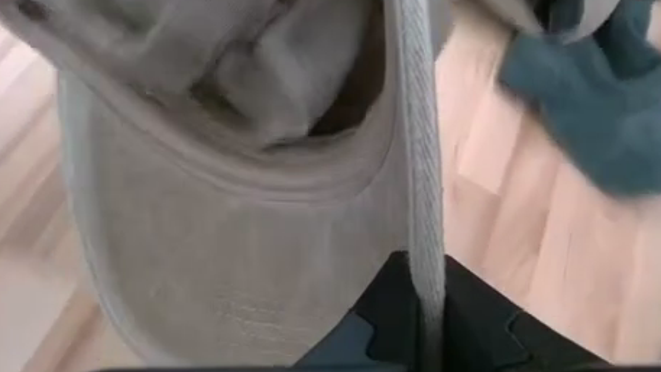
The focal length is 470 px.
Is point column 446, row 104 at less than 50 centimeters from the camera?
Yes
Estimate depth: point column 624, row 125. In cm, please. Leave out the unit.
38.0
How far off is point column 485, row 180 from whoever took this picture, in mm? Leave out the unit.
362
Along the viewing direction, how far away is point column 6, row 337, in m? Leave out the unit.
0.253
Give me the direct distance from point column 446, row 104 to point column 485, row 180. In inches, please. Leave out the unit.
2.7
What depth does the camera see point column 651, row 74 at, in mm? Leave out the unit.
381
